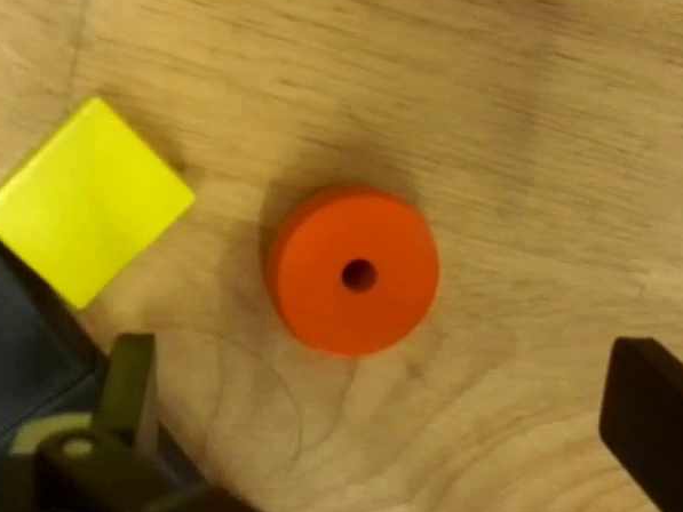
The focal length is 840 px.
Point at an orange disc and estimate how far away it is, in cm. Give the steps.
Position in the image: (352, 269)
Endpoints: (271, 251), (435, 292)
Size in pixels = sqrt((435 - 271)^2 + (292 - 251)^2) = 169 px
Actual size: about 3.6 cm
Depth = focal length * actual size / size in pixels = 840 * 3.6 / 169 = 17.9 cm
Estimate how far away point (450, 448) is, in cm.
20.4
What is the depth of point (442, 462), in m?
0.20
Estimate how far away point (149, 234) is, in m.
0.16
